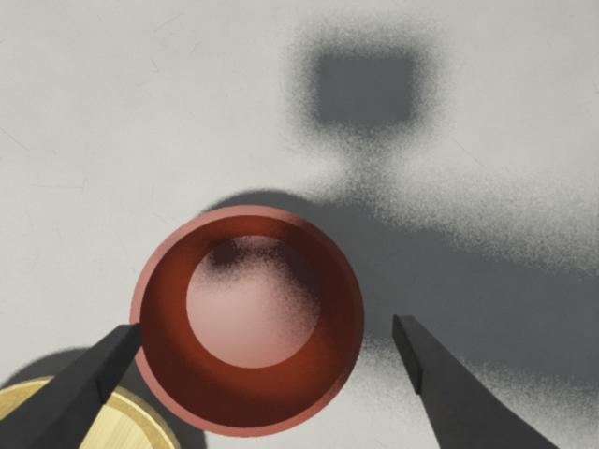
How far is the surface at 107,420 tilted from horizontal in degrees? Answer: 0
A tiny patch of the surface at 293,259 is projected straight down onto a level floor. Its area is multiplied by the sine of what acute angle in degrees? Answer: 90
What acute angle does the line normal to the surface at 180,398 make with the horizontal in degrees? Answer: 2
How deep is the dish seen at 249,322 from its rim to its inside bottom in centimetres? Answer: 4
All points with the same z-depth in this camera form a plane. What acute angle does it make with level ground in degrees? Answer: 4
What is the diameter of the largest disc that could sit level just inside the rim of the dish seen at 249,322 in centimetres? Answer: 10
